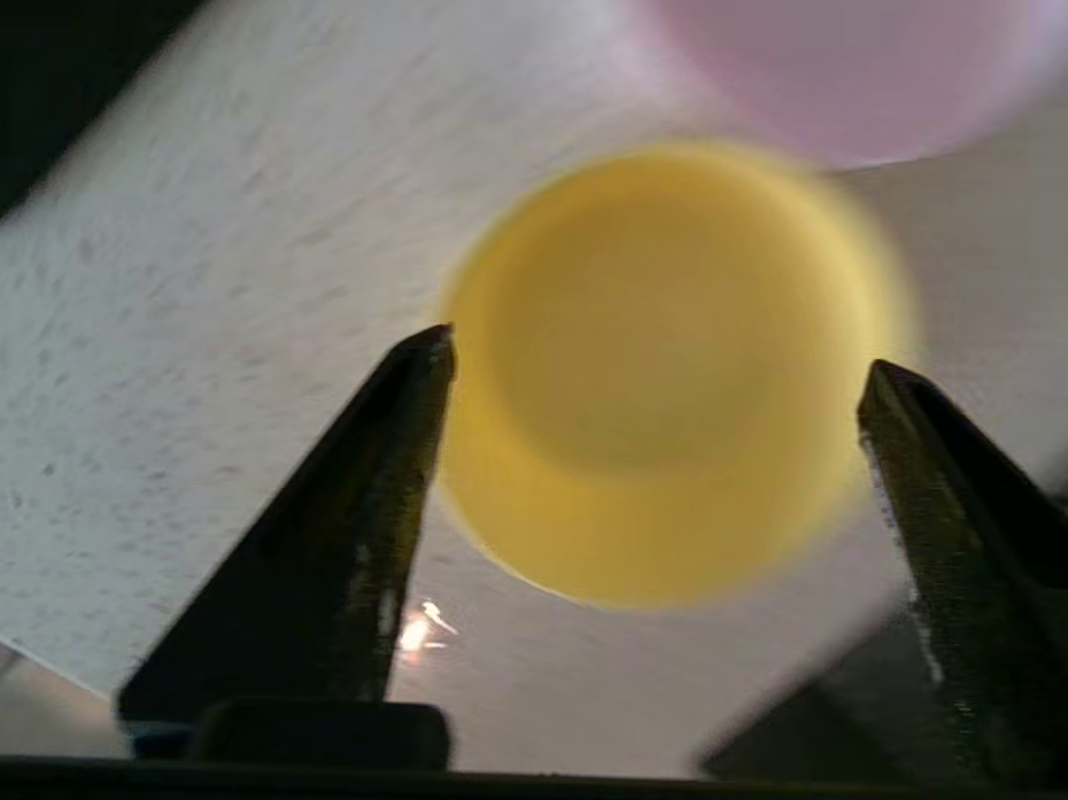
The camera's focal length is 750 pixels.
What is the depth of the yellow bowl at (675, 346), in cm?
20.8
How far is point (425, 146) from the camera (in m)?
0.201
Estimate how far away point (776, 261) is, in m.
0.215
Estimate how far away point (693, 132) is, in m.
0.208
